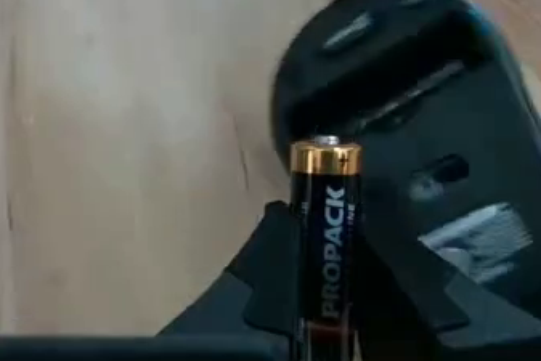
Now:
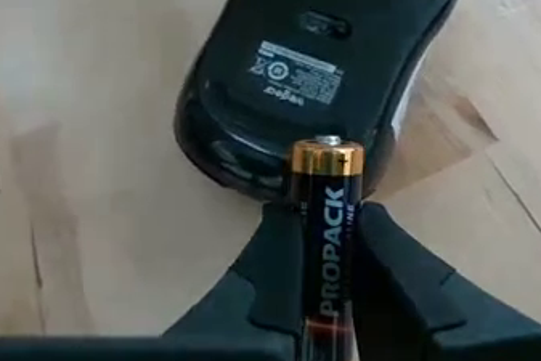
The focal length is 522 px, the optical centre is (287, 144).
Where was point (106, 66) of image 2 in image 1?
hidden
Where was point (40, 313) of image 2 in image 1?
hidden
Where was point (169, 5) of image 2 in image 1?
hidden
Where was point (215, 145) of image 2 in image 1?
moved
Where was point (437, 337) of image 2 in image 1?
on the gripper
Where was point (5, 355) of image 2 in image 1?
on the gripper
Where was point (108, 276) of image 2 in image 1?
hidden
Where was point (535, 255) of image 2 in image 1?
out of view
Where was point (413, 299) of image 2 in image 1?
on the gripper
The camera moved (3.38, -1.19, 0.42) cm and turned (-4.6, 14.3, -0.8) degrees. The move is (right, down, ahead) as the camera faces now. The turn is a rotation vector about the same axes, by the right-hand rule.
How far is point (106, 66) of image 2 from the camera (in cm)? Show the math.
Same point in image 1: hidden, so can't triangulate
Depth ≈ 17.3 cm
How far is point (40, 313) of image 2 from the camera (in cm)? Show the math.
Same point in image 1: hidden, so can't triangulate
Depth ≈ 13.8 cm
